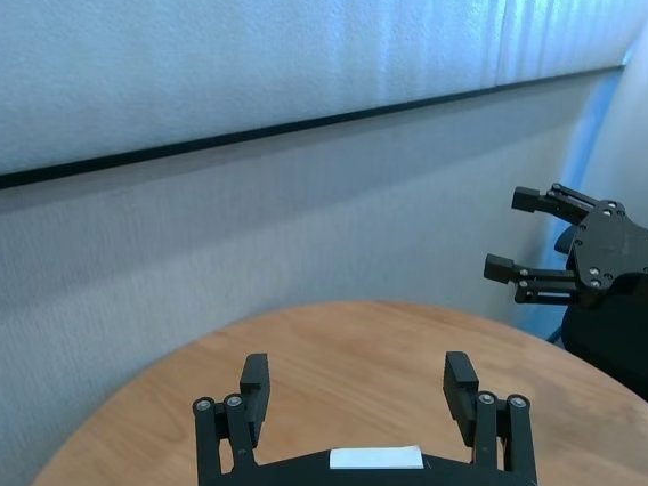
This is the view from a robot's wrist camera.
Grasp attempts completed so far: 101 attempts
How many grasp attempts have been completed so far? 101 attempts
How much farther off is the tabletop at (346, 332) than the spot at (488, 456)? I need it in centimetres. A rough figure will do. Format: JSON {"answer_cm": 44}
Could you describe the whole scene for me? A rounded wood-toned table with nothing resting on it sits beside a pale textured wall, and a dark strip runs across the view above it. Two black mechanical grippers are visible, one at the bottom edge with its jaws open and another reaching in from the right. The light has a cool bluish tint, especially toward the upper right.
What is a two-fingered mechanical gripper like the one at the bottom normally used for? It is used for grasping and moving objects.
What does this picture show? It shows a black robot gripper held over a bare round wooden table, with another black gripper off to the right.
